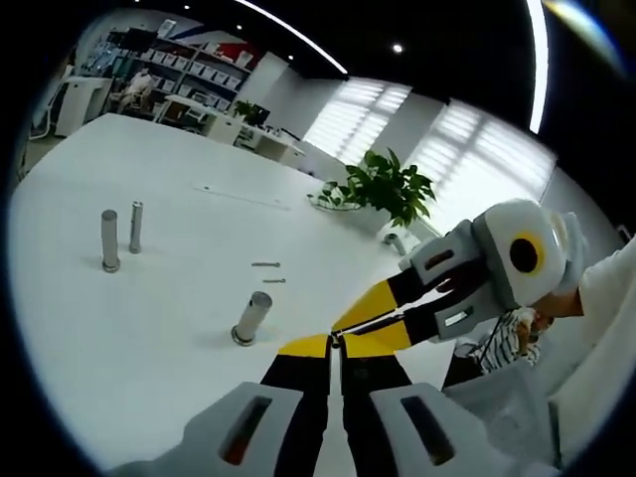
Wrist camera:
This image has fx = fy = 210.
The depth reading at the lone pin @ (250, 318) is 0.17 m.
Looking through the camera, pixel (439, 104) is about 2.27 m away.
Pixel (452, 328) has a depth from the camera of 0.12 m.
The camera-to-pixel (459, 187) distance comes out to 2.15 m.
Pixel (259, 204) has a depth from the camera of 0.50 m.
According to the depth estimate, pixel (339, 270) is 0.45 m from the camera.
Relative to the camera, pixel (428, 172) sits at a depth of 2.40 m.
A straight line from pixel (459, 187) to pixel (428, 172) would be 0.45 m long.
